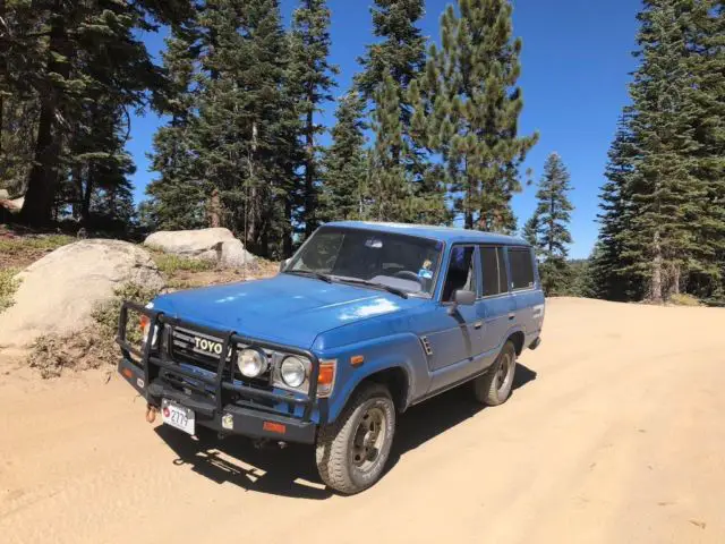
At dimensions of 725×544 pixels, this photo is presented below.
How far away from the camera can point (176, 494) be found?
3.56 m

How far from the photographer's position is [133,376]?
4.04 m

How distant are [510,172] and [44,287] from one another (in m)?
14.4

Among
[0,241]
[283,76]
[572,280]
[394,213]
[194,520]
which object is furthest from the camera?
[572,280]

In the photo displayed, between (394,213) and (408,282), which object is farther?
(394,213)

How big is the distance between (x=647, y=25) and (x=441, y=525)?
128 feet

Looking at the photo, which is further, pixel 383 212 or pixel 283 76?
pixel 283 76

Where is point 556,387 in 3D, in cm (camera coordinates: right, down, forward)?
(281, 166, 712)

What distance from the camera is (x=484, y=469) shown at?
433cm

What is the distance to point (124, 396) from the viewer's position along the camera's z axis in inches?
205

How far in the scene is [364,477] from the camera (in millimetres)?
3805

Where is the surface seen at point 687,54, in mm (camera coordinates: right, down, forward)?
(20591, -13763, 31234)

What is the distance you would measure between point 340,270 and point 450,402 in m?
2.41

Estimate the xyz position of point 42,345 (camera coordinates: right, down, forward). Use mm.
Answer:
(-3590, 820, 5523)

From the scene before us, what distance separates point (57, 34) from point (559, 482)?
17515 millimetres

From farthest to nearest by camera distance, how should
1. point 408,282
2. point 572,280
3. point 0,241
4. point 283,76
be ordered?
point 572,280 > point 283,76 > point 0,241 > point 408,282

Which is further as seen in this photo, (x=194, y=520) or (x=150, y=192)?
(x=150, y=192)

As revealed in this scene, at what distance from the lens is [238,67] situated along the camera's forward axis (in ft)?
94.0

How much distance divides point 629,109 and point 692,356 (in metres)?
25.9

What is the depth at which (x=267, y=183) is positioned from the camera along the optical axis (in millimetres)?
30547

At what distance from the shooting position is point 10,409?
4543mm

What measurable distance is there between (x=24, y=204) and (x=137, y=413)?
14.3m

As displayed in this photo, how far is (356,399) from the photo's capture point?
144 inches
